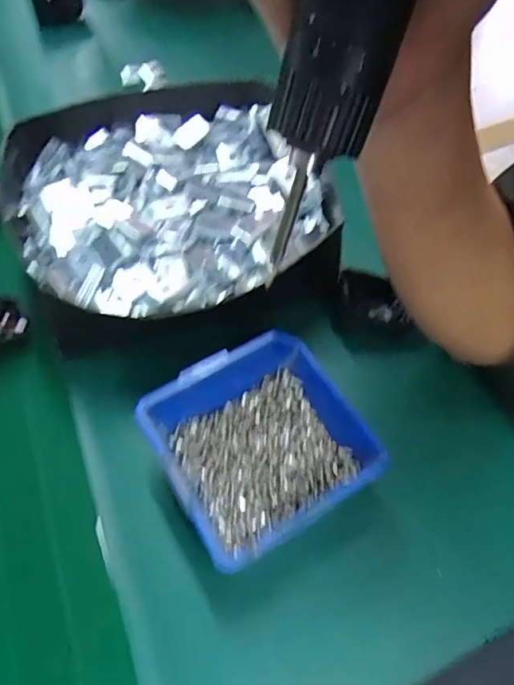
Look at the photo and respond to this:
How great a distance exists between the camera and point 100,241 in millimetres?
372

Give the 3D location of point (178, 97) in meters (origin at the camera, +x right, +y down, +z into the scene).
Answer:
(-0.069, -0.213, 0.450)

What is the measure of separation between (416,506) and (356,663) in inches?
4.02

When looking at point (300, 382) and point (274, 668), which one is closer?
point (274, 668)

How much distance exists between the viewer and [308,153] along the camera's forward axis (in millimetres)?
175

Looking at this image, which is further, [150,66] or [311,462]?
[150,66]

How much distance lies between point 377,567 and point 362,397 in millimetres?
118

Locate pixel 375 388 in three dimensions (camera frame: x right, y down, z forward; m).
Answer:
(0.090, 0.035, 0.392)

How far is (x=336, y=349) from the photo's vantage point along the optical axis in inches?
15.89

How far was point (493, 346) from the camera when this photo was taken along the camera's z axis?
0.325 meters

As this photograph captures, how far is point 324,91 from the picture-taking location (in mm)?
161

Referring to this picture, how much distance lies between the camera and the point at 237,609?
1.055ft

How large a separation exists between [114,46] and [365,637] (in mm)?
716

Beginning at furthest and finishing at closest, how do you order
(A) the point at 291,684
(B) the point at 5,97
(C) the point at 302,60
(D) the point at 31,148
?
(B) the point at 5,97, (D) the point at 31,148, (A) the point at 291,684, (C) the point at 302,60

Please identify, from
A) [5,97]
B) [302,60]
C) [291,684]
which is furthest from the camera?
[5,97]

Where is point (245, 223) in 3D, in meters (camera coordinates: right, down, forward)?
(-0.009, -0.089, 0.388)

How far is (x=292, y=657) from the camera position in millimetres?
305

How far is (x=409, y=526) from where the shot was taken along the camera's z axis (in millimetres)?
341

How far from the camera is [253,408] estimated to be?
356 mm

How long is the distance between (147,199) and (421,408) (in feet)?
0.867

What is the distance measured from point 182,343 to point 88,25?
504 millimetres

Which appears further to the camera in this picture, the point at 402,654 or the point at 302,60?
the point at 402,654

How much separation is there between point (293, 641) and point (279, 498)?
8.6 cm
